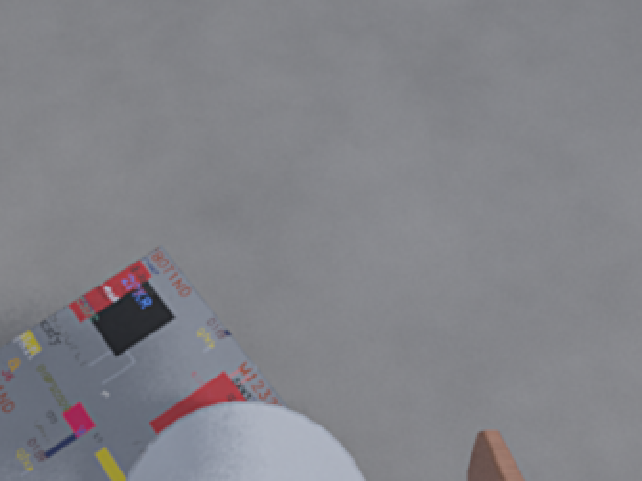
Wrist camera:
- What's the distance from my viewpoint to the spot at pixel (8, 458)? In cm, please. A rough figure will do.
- 20 centimetres
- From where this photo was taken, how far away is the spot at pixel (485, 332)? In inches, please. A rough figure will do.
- 11 inches
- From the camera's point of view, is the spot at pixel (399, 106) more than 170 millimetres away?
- Yes
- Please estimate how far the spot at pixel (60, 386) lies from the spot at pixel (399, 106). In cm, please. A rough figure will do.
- 18 centimetres
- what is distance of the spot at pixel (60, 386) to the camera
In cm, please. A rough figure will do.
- 21 centimetres
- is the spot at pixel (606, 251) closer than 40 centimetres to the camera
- Yes
